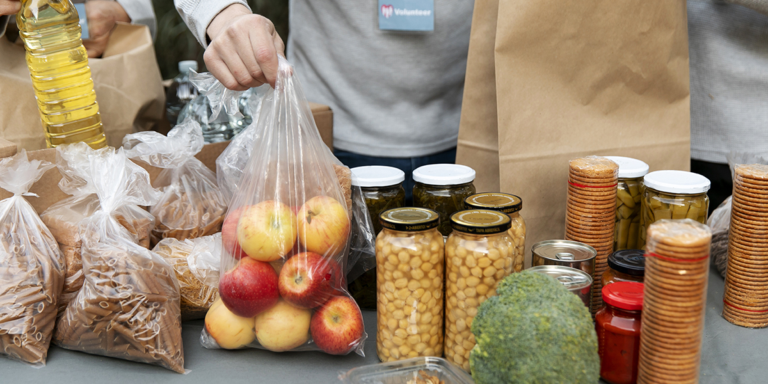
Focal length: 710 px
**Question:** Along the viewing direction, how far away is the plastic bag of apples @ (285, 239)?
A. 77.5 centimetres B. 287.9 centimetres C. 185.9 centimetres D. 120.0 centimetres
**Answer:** A.

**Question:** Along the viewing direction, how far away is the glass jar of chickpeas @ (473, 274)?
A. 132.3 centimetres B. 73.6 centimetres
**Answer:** B.

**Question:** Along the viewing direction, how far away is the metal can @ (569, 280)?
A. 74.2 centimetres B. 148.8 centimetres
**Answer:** A.

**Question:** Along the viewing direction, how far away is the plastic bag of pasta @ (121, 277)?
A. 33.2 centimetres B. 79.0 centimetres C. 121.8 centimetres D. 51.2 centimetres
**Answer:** B.

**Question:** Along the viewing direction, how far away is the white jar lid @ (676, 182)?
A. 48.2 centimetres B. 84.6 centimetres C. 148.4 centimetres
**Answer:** B.

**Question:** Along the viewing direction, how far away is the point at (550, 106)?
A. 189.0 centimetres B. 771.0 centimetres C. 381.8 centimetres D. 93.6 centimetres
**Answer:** D.

